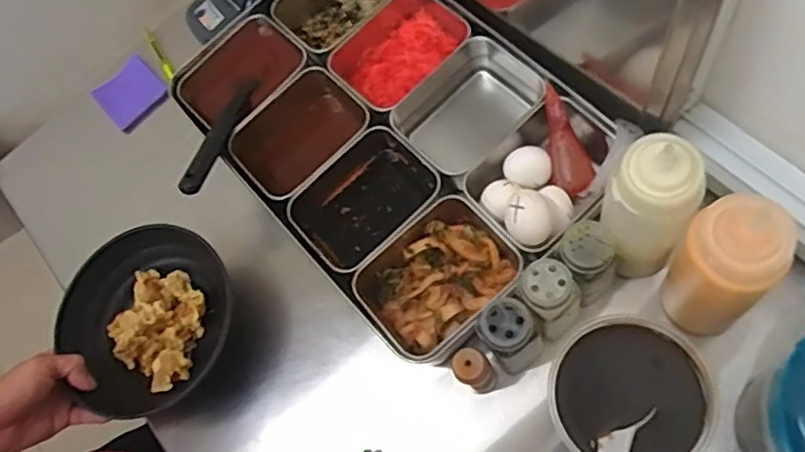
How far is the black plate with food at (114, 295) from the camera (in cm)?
63.4
